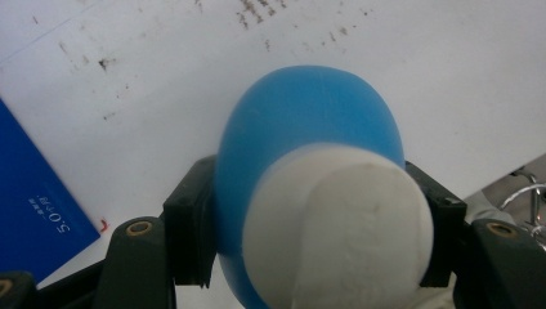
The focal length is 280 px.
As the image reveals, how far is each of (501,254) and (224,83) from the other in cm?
20.5

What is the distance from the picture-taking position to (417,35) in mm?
229

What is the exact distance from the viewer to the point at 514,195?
821 mm

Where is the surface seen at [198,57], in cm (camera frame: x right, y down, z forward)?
(-5.9, -7.8, 22.3)

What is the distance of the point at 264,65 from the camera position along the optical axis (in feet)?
0.744

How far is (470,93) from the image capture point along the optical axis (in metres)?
0.238

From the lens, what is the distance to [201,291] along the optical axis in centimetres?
25.0

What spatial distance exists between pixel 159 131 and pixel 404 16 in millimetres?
223

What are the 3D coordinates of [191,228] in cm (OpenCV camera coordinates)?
(-2.1, 1.9, 7.1)

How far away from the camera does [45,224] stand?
20.0cm

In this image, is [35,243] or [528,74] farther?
[528,74]

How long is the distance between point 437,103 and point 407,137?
0.124 feet

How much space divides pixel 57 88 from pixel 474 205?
1.637ft

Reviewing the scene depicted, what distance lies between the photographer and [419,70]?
0.765ft

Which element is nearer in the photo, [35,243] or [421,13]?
[35,243]

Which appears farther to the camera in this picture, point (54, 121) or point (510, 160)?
point (510, 160)

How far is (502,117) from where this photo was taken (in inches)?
9.54

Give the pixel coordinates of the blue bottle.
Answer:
(309,155)
